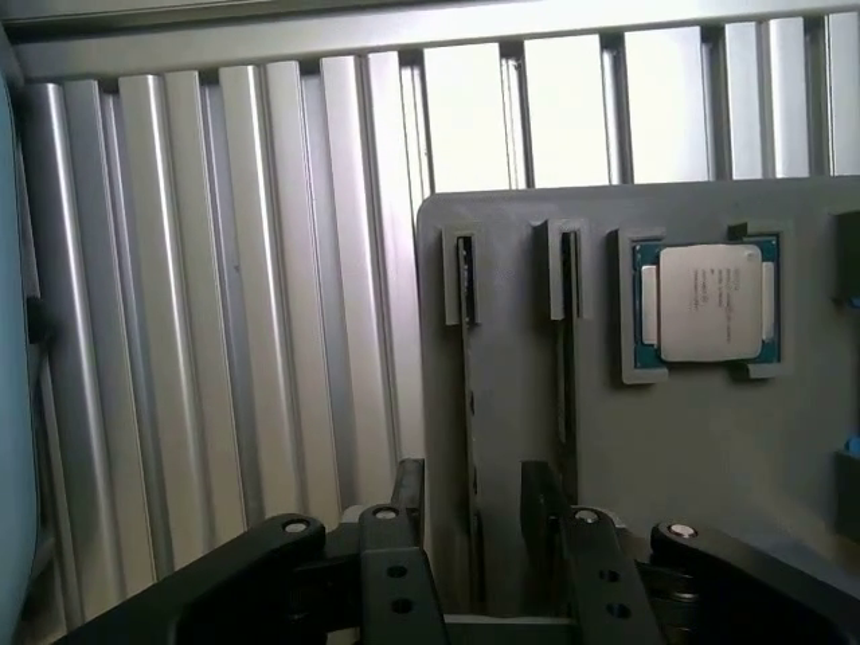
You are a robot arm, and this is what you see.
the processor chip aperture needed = 3.8 cm
